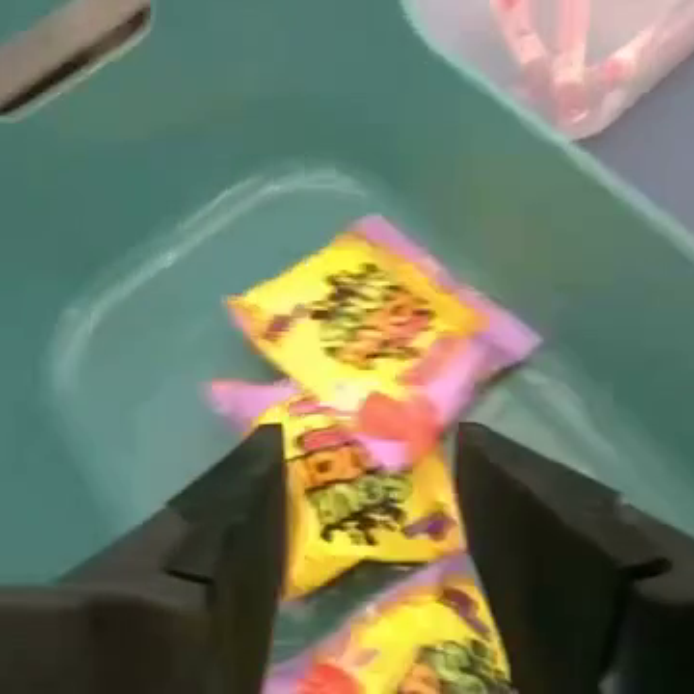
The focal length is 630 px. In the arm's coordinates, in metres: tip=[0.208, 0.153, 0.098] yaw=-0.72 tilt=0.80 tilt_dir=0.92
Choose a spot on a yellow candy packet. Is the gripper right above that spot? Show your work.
Yellow candy packet: at (417, 644)
Going straight down, the gripper lands at: (365, 535)
Offset right in the image ≈ 0.013 m
Offset up in the image ≈ -0.028 m
Image right, in the arm's axes = (cos(yaw), sin(yaw)) = (cos(-0.72), sin(-0.72)) = (0.752, -0.659)
Image up, in the arm's axes = (-sin(yaw), cos(yaw)) = (0.659, 0.752)
Move = offset right · image right + offset up · image up = 0.013 · (0.752, -0.659) + (-0.028) · (0.659, 0.752) = (-0.009, -0.030) m
New position = tip + move = (0.208, 0.153) + (-0.009, -0.030) = (0.199, 0.123) m
Distance to move = √((-0.009)² + (-0.030)²) = 0.031 m
Lined up (within 0.02 m)? 0.031 ≥ 0.02, so no
